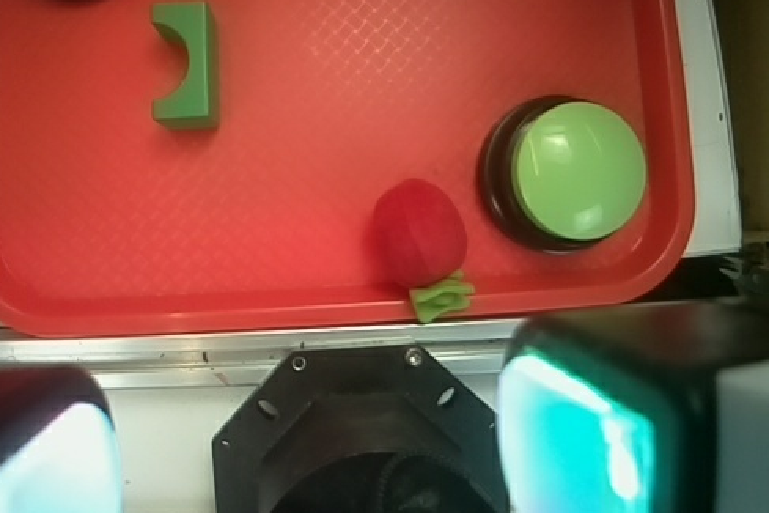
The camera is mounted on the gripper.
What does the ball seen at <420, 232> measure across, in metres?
About 0.045 m.

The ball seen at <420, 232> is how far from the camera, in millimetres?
About 250 mm.

